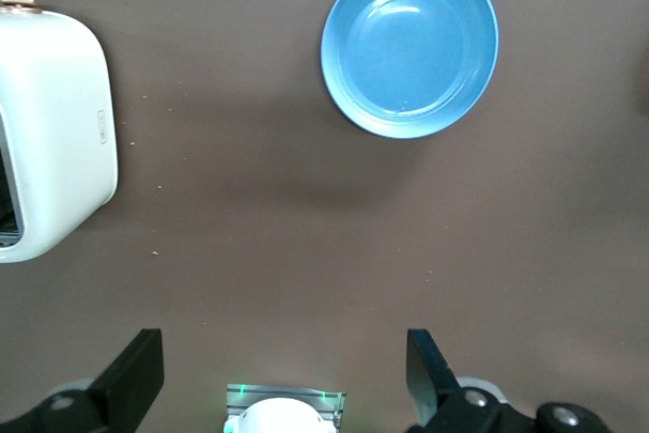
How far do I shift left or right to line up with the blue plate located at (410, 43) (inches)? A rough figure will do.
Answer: 5 to the right
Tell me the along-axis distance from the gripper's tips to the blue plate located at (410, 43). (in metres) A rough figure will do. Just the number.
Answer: 0.33
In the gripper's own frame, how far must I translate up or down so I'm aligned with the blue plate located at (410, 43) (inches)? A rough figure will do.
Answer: 8 up
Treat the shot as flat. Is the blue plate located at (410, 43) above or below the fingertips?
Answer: above
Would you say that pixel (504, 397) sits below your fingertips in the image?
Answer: yes
